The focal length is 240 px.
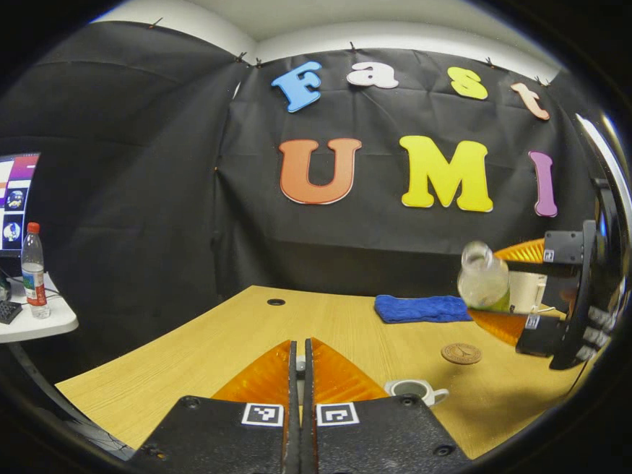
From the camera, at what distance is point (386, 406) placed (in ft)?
0.21

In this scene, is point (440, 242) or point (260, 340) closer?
point (260, 340)

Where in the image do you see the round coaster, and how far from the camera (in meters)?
[461, 353], 0.327 meters

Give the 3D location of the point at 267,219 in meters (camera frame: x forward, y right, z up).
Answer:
(0.858, -0.183, 0.077)

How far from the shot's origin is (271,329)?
0.45 meters

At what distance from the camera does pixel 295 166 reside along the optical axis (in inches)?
34.02

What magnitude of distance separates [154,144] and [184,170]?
17.8 cm

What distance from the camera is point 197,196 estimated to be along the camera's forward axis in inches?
32.28

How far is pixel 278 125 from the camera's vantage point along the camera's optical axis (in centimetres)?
90.9

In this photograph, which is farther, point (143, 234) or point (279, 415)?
point (143, 234)

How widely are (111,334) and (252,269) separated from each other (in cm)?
63.8

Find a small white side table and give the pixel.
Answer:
(32, 325)

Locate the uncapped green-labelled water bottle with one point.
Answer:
[483,278]

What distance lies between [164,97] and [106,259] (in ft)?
2.41

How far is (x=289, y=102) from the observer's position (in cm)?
91.0

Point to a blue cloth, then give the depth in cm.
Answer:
(422, 308), 56.9 cm

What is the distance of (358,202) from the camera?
2.578 feet

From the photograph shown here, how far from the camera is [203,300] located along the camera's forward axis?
837mm

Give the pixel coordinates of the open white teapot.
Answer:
[414,390]

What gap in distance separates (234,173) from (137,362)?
85.1cm

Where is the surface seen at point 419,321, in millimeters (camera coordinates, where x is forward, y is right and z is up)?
(518, 271, -242)

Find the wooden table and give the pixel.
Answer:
(212, 350)

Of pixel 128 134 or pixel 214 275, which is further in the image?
pixel 214 275
